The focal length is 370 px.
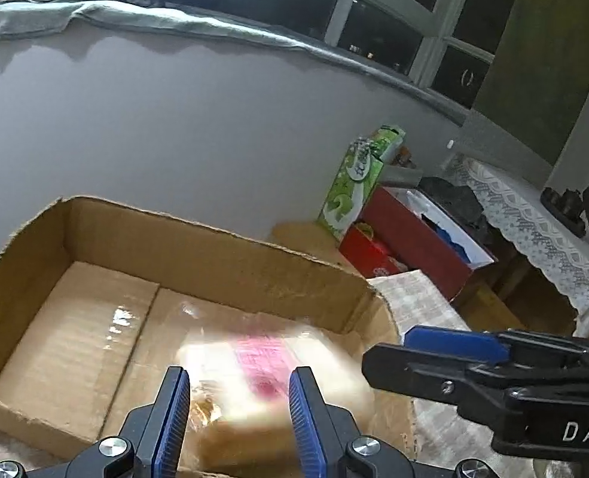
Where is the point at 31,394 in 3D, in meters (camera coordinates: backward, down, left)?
(-0.164, 0.090, 0.155)

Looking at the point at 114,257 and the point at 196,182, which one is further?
the point at 196,182

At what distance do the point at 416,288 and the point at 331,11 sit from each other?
1479 mm

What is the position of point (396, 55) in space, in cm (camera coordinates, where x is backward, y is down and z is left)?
(-179.2, -101.0, -58.1)

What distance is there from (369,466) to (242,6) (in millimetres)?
1504

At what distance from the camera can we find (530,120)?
126.6 centimetres

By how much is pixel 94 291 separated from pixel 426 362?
0.232 metres

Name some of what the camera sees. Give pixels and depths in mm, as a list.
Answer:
- cardboard box [20,304]: 188 mm
- red carton [414,237]: 786 mm
- green packet [358,178]: 885 mm

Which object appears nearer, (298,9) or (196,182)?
(196,182)

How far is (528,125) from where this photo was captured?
1.282 meters

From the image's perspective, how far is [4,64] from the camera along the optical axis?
0.364 metres

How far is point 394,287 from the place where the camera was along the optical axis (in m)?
0.412

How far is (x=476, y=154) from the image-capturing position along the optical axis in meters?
1.177

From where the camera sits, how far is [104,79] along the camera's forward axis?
1.576 ft

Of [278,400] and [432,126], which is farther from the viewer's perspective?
[432,126]

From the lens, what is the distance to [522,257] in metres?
1.282

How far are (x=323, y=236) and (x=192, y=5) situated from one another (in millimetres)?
957

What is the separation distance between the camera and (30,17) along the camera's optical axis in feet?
1.134
